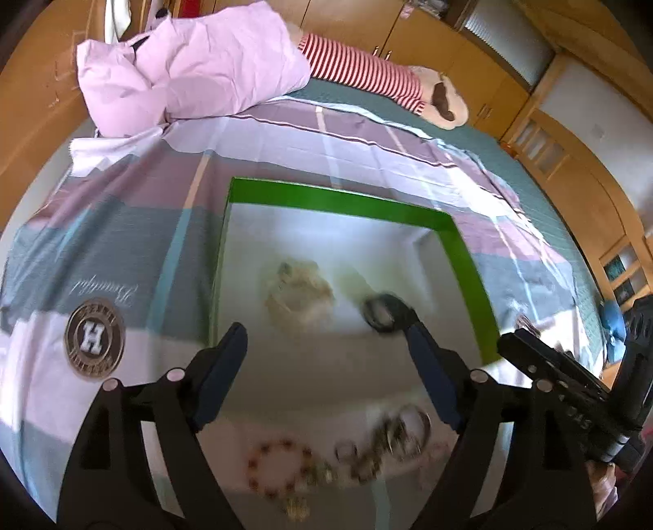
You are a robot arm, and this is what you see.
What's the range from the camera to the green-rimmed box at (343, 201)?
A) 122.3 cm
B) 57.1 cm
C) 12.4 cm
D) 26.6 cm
D
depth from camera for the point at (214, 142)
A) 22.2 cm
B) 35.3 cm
B
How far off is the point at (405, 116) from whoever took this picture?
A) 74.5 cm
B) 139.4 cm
A
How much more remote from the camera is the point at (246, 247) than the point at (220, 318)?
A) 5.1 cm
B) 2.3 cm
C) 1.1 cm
A
